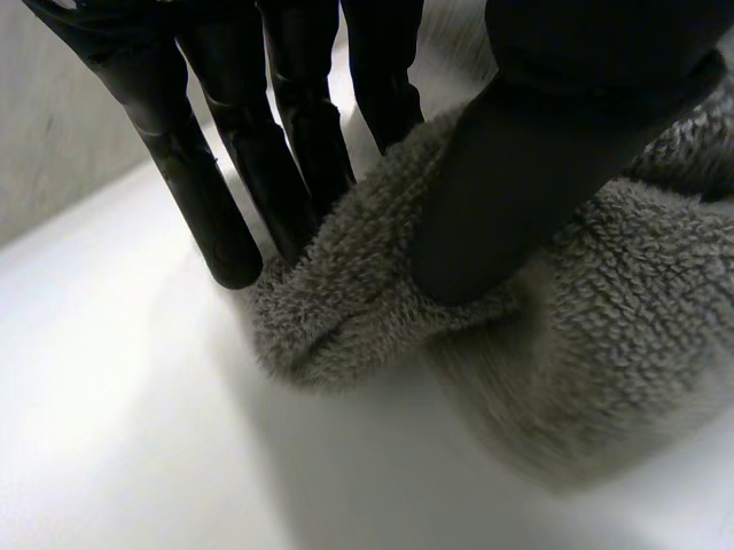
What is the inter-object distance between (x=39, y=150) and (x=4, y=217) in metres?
0.100

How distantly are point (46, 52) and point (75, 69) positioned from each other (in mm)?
32

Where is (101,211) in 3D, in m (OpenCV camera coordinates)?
(-0.291, -0.074, 0.489)

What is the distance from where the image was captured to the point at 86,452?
232 millimetres

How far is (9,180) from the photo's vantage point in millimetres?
581

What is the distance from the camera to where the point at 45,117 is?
1.900 ft

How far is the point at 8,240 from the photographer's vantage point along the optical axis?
1.966 feet

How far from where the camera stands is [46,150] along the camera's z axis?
591 millimetres

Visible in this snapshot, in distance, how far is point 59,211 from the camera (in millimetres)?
619

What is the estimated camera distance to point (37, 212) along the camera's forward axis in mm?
607

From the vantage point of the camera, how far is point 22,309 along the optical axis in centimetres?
34.7

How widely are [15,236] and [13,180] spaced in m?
0.075

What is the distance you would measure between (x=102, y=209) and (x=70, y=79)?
0.219 meters

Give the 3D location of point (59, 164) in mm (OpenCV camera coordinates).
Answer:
(-417, -155, 603)

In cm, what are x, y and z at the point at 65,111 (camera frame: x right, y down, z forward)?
(-39.8, -22.1, 58.8)

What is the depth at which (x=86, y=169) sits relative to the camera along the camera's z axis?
62.1cm
